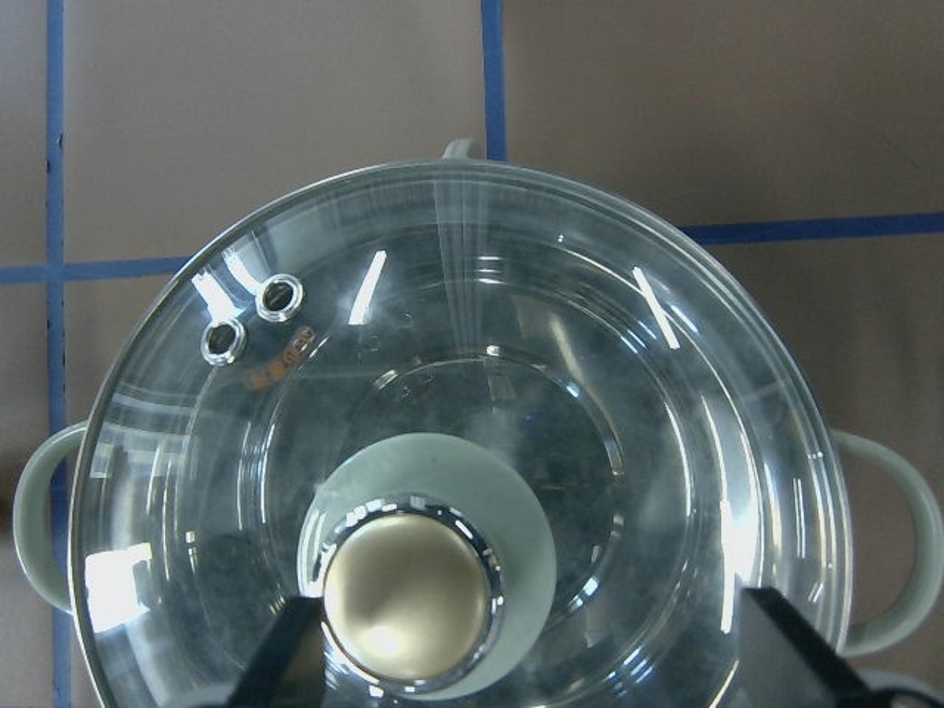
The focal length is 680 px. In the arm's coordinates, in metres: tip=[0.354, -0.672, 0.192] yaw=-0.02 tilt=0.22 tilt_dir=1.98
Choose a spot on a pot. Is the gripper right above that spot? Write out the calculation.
Pot: at (424, 468)
Spot straight below the gripper: (527, 597)
Gap right in the image ≈ -0.025 m
Gap up in the image ≈ 0.033 m
Image right, in the arm's axes = (cos(yaw), sin(yaw)) = (cos(-0.02), sin(-0.02)) = (1.000, -0.020)
Image up, in the arm's axes = (-sin(yaw), cos(yaw)) = (0.020, 1.000)
Move = gap right × image right + gap up × image up = -0.025 × (1.000, -0.020) + 0.033 × (0.020, 1.000) = (-0.024, 0.034) m
New position = tip + move = (0.354, -0.672) + (-0.024, 0.034) = (0.330, -0.638) m
Distance to move = √((-0.024)² + 0.034²) = 0.042 m
Lined up (within 0.02 m)? 0.042 ≥ 0.02, so no
